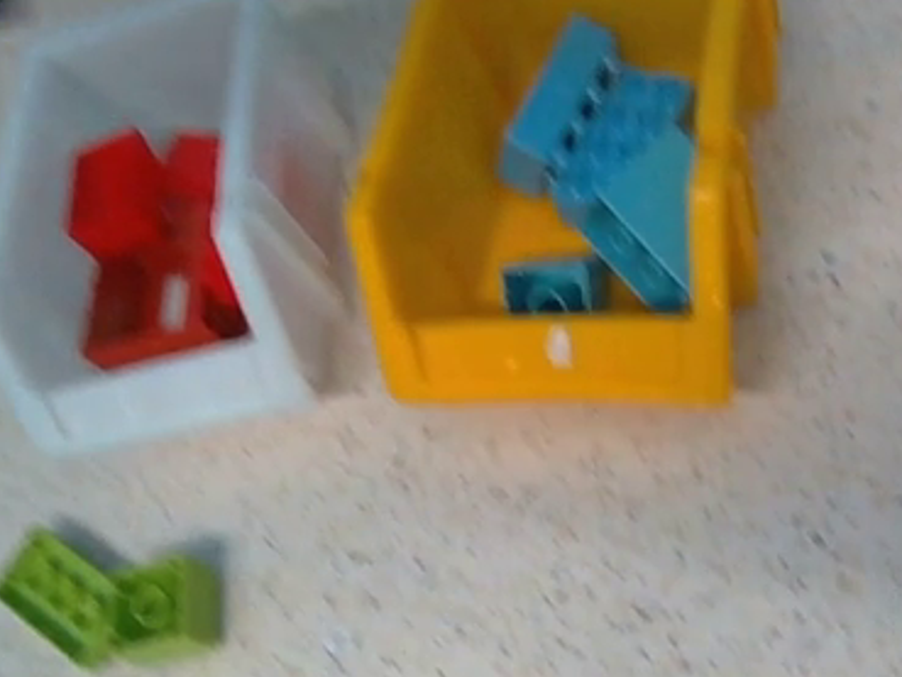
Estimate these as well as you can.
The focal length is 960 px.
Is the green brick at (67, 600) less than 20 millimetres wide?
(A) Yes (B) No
B
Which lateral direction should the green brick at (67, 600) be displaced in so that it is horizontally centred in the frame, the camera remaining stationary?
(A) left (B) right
B
